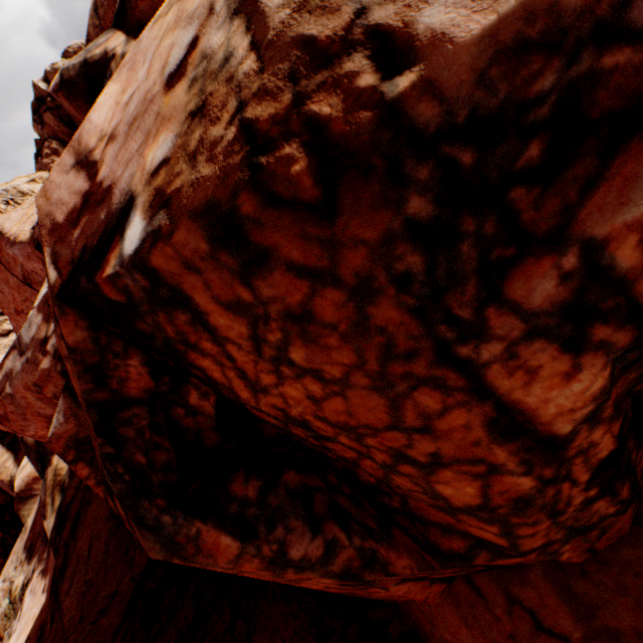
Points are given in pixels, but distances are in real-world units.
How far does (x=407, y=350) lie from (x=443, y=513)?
257 cm

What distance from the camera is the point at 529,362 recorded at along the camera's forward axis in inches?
95.7

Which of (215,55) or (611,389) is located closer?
(611,389)

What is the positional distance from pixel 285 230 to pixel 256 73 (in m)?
1.28

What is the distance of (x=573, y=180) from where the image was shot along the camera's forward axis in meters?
2.02

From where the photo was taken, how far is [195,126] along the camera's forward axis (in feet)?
8.91

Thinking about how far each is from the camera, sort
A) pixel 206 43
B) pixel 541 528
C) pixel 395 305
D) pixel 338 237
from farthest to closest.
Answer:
pixel 541 528 > pixel 206 43 > pixel 395 305 > pixel 338 237

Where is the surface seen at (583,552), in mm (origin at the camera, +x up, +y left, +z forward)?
(-2766, -3140, 3857)

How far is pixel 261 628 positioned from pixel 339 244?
8.60 meters

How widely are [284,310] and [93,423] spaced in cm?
377

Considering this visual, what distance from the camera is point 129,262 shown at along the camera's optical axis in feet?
9.34

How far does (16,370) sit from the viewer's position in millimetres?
7129

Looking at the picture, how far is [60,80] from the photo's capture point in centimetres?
1248

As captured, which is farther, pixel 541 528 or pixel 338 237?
pixel 541 528

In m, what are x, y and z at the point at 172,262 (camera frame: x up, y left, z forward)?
(0.49, 1.24, 2.67)

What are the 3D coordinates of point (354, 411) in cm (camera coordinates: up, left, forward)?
(-88, -32, 314)

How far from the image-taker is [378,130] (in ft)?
6.40

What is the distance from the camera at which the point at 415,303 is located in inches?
90.0

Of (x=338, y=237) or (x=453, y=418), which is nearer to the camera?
(x=338, y=237)

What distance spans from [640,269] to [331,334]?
2.18 meters

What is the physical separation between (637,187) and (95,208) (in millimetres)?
4842

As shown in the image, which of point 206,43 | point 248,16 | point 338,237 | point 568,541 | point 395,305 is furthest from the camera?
point 568,541

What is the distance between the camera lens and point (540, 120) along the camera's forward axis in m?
1.93
